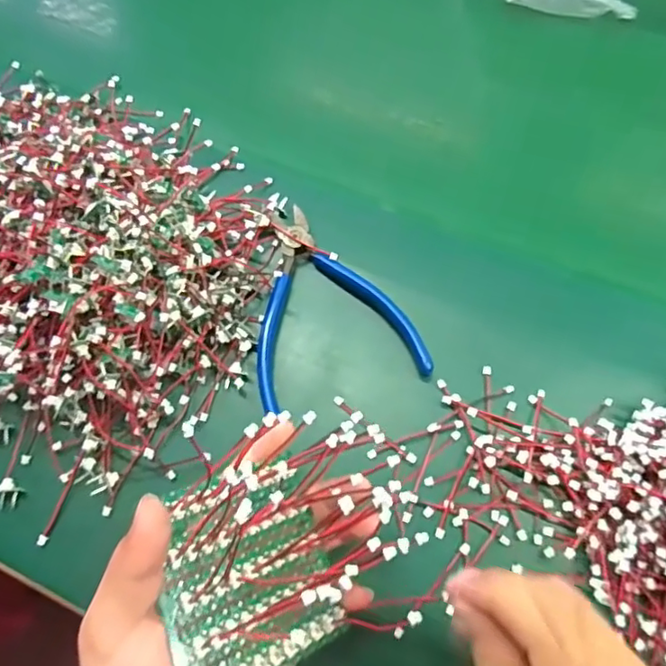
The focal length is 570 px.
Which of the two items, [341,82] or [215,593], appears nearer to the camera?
[215,593]

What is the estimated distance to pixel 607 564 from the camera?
0.959 ft

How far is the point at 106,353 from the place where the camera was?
1.049ft

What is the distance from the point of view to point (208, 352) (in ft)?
1.119

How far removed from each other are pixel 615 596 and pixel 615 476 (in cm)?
5.8

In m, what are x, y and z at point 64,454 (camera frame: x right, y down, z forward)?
(-0.156, 0.070, 0.334)

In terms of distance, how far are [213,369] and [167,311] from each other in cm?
4.6

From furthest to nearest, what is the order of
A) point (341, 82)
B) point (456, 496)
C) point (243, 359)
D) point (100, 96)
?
1. point (341, 82)
2. point (100, 96)
3. point (243, 359)
4. point (456, 496)

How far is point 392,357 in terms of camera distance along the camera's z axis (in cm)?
35.7

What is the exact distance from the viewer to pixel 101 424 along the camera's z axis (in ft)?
1.094

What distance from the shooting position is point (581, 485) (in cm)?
30.7

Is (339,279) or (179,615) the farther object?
(339,279)

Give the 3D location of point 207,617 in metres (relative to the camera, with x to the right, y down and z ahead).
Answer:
(-0.053, 0.119, 0.243)

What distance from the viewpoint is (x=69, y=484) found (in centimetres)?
32.6

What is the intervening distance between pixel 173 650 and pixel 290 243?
0.780ft

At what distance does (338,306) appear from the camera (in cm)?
37.2

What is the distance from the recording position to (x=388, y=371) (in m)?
0.353

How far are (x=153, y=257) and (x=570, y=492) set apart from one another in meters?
0.265

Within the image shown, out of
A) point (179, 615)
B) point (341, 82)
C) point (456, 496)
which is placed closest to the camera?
point (179, 615)

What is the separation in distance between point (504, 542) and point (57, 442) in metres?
0.257

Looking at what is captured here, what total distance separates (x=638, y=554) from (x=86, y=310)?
0.317m

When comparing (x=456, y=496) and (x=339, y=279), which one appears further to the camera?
(x=339, y=279)

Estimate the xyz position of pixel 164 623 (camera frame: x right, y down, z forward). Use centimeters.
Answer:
(-6.8, 11.6, 23.2)
